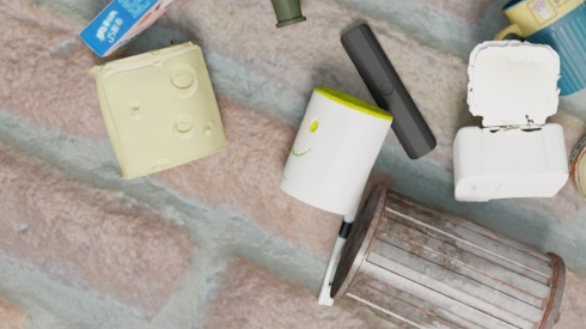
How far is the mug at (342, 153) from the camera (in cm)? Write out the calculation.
Edge pixels: (356, 97), (313, 206)
Physical size ≈ 11.5 cm
Apparent size = √((356 − 313)² + (206 − 97)²) = 117 px
Focal length ≈ 1100 px
Depth = focal length × physical size ÷ apparent size = 1100 × 11.5 ÷ 117 = 108.1 cm
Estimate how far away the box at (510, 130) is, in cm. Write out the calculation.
Edge pixels: (510, 39), (510, 198)
Physical size ≈ 15.3 cm
Apparent size = 198 − 39 = 159 px
Depth = focal length × physical size ÷ apparent size = 1100 × 15.3 ÷ 159 = 105.8 cm
